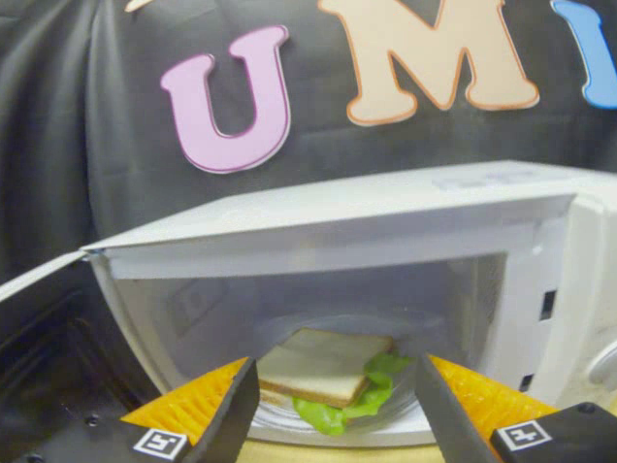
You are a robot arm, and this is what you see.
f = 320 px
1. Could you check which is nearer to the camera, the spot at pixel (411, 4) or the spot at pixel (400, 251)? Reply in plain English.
the spot at pixel (400, 251)
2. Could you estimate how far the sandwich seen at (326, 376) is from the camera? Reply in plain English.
I'd say 24 cm.
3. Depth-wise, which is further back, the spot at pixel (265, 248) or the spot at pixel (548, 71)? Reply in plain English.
The spot at pixel (548, 71), it's more distant.
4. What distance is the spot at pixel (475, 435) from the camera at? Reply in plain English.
Close to 6 cm.
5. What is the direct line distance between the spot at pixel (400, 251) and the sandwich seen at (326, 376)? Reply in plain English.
Straight line: 16 cm.
